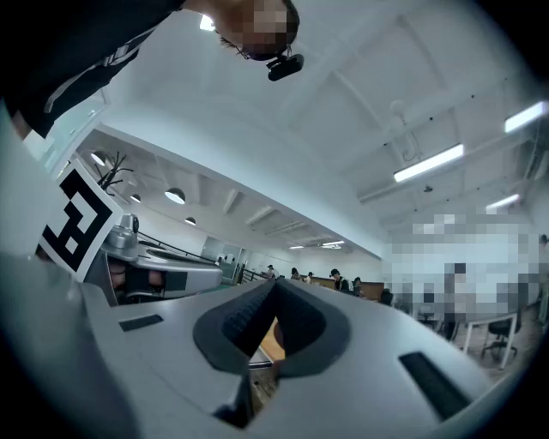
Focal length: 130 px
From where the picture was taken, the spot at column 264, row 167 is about one hundred seventy-three centimetres away.
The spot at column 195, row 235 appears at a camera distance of five hundred twenty-six centimetres.
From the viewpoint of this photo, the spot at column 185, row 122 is one hundred twenty-four centimetres away.
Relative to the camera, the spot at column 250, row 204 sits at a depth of four hundred ninety-four centimetres.
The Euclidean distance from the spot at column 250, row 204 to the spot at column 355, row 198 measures three hundred sixty-two centimetres.
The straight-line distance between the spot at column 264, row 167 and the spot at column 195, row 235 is five hundred twenty centimetres.
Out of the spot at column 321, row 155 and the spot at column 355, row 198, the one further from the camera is the spot at column 355, row 198.
